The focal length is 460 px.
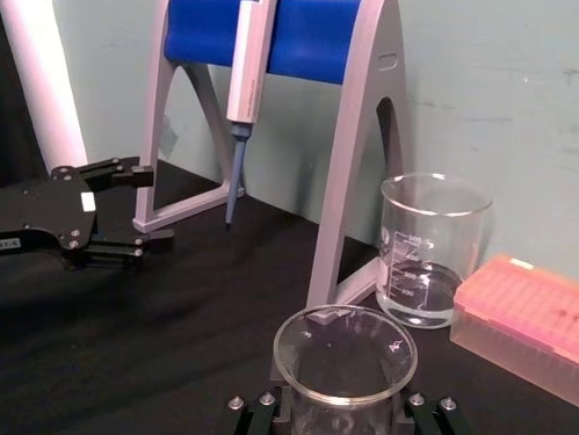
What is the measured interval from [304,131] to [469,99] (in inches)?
8.45

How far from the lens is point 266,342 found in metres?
0.389

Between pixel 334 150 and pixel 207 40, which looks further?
pixel 207 40

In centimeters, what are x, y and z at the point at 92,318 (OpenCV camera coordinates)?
(-17.7, 9.1, 42.1)

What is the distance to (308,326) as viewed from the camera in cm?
16.3

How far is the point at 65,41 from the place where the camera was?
92.4cm

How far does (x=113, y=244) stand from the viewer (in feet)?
1.092

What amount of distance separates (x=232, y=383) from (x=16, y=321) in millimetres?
216

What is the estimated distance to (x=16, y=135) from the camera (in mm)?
927

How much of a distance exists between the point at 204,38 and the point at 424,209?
0.279m

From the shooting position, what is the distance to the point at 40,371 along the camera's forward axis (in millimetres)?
364

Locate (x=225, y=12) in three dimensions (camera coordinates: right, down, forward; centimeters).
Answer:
(-6.1, -19.9, 44.6)

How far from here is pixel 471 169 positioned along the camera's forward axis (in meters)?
0.420

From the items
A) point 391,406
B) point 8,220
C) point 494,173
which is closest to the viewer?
point 391,406

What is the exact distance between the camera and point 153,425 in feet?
1.034

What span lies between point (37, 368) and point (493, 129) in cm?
42.7

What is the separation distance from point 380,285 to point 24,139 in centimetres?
83.1

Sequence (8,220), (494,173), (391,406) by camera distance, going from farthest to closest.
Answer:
1. (494,173)
2. (8,220)
3. (391,406)

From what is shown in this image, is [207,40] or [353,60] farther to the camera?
[207,40]

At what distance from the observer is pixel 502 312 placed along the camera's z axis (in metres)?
0.342

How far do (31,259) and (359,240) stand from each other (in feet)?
1.211

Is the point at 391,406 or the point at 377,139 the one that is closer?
the point at 391,406

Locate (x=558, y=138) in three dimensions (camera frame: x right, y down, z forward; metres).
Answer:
(0.219, -0.065, 0.358)
